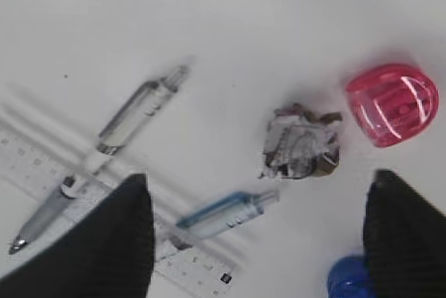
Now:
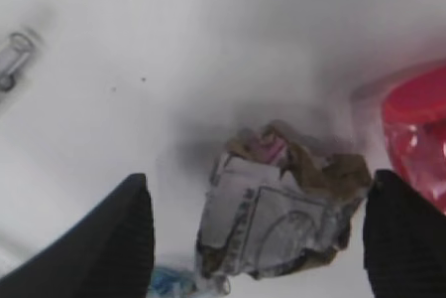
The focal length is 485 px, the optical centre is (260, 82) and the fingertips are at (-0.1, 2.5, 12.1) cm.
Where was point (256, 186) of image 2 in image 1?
[288, 126]
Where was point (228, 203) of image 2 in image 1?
[276, 134]
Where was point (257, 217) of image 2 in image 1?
[290, 137]
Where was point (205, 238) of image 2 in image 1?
[267, 150]
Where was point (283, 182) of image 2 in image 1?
[301, 121]
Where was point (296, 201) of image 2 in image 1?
[307, 127]
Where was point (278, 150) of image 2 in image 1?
[299, 112]
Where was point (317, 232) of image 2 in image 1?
[317, 139]
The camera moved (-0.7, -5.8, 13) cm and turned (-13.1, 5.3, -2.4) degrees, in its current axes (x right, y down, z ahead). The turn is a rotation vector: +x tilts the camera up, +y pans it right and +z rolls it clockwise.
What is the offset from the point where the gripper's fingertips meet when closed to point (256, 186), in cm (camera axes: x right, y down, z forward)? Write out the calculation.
In image 1: (288, 126)
Lens distortion: small
Without the rotation = (288, 126) rotated by (13.1, -5.3, 2.4) degrees = (243, 15)
Parallax in y = 15 − 186 = -171 px
Pixels from centre = 15 − 82 = -67 px
Depth = (focal length × move down − pixels from centre × move ahead) ÷ parallax = (485 × (-5.8) − (-67) × 13) ÷ (-171) = (-2813 − (-871)) ÷ (-171) = -1942 ÷ (-171) = 11.4 cm
Right of the camera = (x − centre x) × depth ÷ focal length = (256 − 260) × 11.4 ÷ 485 = -0.1 cm
Down from the camera = (y − centre y) × depth ÷ focal length = (186 − 82) × 11.4 ÷ 485 = 2.4 cm
Offset = (right, down, depth) − fingertips = (-0.1, 2.4, 11.4) − (-0.1, 2.5, 12.1) = (0.0, -0.1, -0.7) cm
Between the fingers? yes
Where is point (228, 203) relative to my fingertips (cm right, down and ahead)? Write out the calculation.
In image 1: (276, 134)
Lens distortion: small
Without the rotation = (276, 134) rotated by (13.1, -5.3, 2.4) degrees = (231, 22)
Parallax in y = 22 − 203 = -181 px
Pixels from centre = 22 − 82 = -60 px
Depth = (focal length × move down − pixels from centre × move ahead) ÷ parallax = (485 × (-5.8) − (-60) × 13) ÷ (-181) = (-2813 − (-780)) ÷ (-181) = -2033 ÷ (-181) = 11.2 cm
Right of the camera = (x − centre x) × depth ÷ focal length = (228 − 260) × 11.2 ÷ 485 = -0.7 cm
Down from the camera = (y − centre y) × depth ÷ focal length = (203 − 82) × 11.2 ÷ 485 = 2.8 cm
Offset = (right, down, depth) − fingertips = (-0.7, 2.8, 11.2) − (-0.1, 2.5, 12.1) = (-0.6, 0.3, -0.9) cm
Between the fingers? yes
